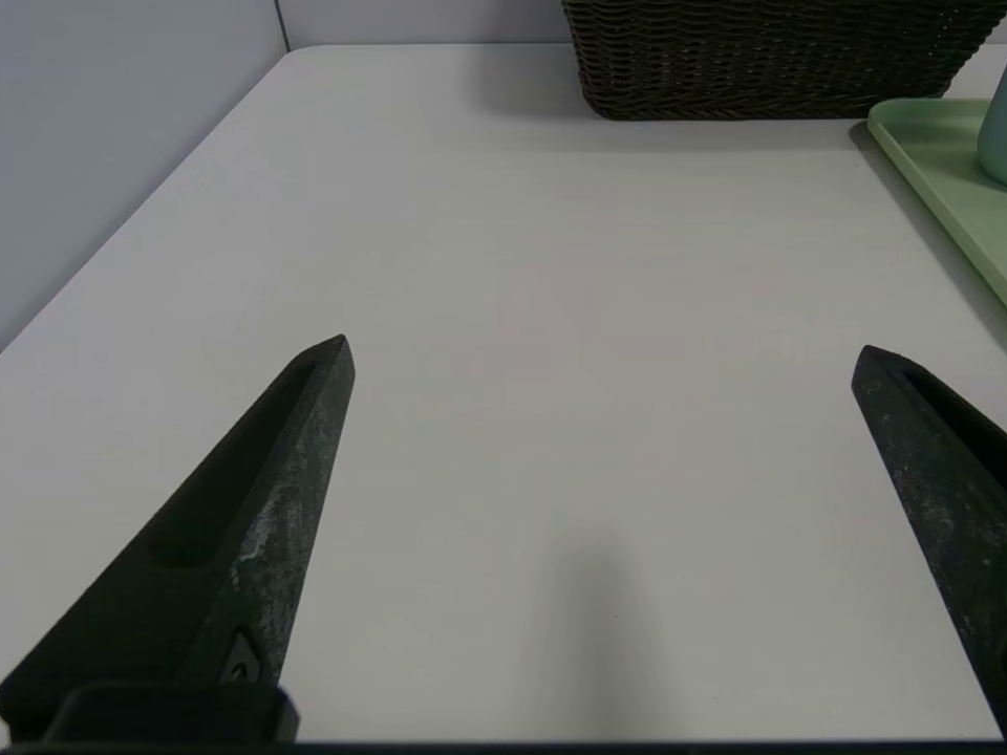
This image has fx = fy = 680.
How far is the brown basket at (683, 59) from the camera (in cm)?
41.4
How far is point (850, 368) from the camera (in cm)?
26.6
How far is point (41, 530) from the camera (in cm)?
21.5
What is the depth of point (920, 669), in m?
0.178
